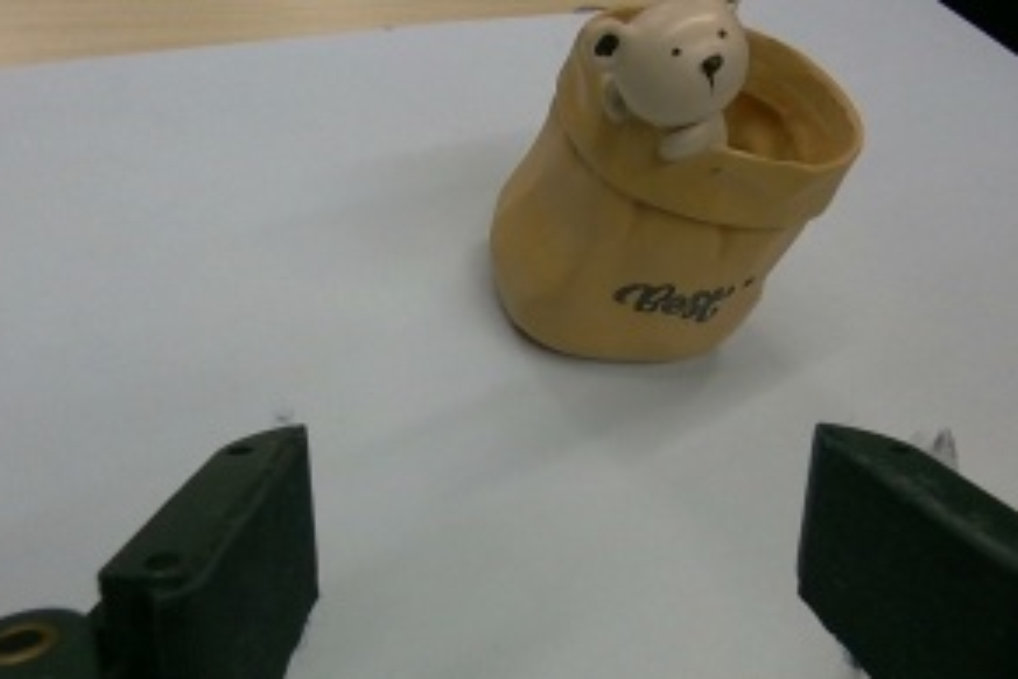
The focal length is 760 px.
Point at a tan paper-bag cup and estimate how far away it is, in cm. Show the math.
Position in the image: (641, 239)
Edges: (542, 133), (783, 254)
Apparent size = sqrt((783 - 542)^2 + (254 - 133)^2) = 270 px
Real size: about 7.2 cm
Distance from the camera = focal length * real size / apparent size = 760 * 7.2 / 270 = 20.3 cm
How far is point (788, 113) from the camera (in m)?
0.216
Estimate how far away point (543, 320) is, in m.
0.216
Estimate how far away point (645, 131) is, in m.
0.170
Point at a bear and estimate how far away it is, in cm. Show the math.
Position in the image: (666, 50)
Edges: (604, 98), (746, 59)
Apparent size = sqrt((746 - 604)^2 + (98 - 59)^2) = 147 px
Real size: about 3.1 cm
Distance from the camera = focal length * real size / apparent size = 760 * 3.1 / 147 = 16.0 cm
